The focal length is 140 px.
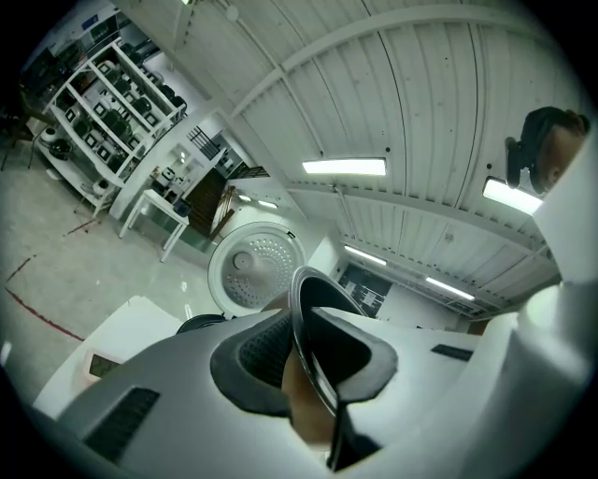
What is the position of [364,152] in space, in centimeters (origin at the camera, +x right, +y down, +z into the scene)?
(86.8, -116.3, 163.6)

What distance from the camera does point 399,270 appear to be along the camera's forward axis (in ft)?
11.912

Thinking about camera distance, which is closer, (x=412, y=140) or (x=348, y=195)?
(x=412, y=140)

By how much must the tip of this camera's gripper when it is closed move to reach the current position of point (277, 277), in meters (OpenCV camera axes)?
(-0.071, 0.055, 0.278)

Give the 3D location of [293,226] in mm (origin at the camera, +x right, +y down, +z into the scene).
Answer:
(-205, -382, 4374)

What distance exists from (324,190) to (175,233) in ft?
9.492

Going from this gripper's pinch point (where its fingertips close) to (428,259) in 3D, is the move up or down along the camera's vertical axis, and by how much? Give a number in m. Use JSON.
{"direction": "down", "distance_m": 0.407}

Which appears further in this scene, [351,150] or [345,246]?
[345,246]

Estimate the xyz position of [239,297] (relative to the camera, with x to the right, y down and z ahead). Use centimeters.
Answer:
(-15.5, 14.8, 32.9)

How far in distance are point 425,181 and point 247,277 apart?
217.8 centimetres

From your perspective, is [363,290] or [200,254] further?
[363,290]

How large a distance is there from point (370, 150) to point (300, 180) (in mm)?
1882

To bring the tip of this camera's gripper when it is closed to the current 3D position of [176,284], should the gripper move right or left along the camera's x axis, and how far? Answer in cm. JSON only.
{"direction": "left", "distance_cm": 170.3}

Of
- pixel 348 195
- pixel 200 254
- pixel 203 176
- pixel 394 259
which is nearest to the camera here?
pixel 348 195

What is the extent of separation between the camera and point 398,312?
3607 millimetres

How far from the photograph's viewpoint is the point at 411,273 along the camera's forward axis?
334.6 centimetres

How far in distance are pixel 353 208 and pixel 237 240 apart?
9.676ft

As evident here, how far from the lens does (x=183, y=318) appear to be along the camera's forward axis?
1.130 meters

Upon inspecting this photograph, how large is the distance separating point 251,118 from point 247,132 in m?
0.309

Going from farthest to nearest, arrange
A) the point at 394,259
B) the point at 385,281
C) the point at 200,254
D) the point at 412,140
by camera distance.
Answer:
1. the point at 385,281
2. the point at 394,259
3. the point at 200,254
4. the point at 412,140

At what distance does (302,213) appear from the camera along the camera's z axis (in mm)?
4117

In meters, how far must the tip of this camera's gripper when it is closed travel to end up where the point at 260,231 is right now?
0.262

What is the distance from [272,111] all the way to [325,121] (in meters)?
0.974

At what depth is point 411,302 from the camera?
139.31 inches

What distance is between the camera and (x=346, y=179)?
2.290m

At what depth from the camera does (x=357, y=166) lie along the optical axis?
1.447 meters

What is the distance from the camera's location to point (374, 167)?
132.7 cm
